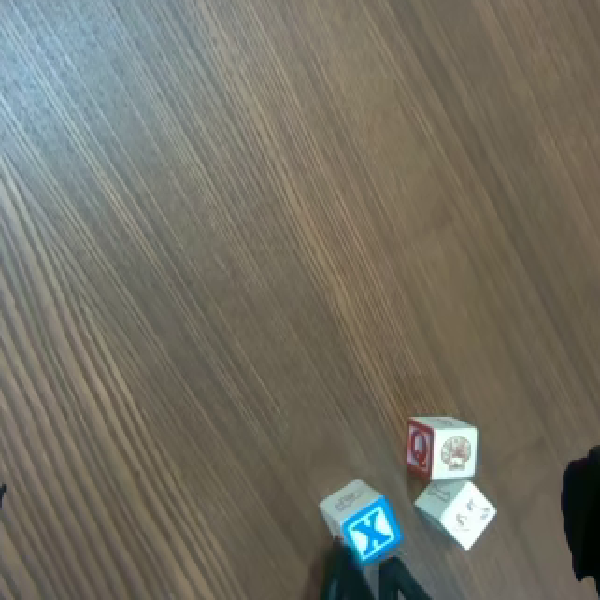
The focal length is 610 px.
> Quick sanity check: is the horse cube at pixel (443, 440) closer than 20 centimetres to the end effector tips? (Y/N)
N
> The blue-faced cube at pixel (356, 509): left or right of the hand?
With the gripper as reference, the blue-faced cube at pixel (356, 509) sits to the right.
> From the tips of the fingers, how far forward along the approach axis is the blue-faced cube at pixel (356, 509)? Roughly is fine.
Only counting the approach direction, the blue-faced cube at pixel (356, 509) is forward of the fingertip plane by 17 centimetres.
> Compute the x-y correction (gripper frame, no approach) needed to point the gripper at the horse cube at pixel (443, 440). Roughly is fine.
The sideways and vertical offset from the gripper's axis to the horse cube at pixel (443, 440) is 9 centimetres to the right and 17 centimetres down.
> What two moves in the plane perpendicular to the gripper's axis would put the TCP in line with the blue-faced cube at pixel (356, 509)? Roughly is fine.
The sideways and vertical offset from the gripper's axis to the blue-faced cube at pixel (356, 509) is 4 centimetres to the right and 20 centimetres down.
